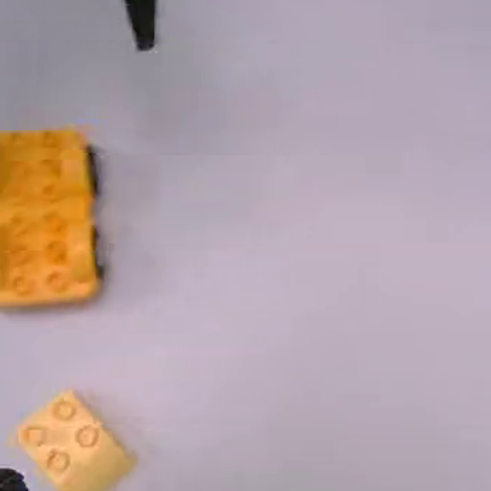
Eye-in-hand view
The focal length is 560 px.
Looking at this picture, how long is the small yellow block at <65, 437>?
I'd guess 0.048 meters.
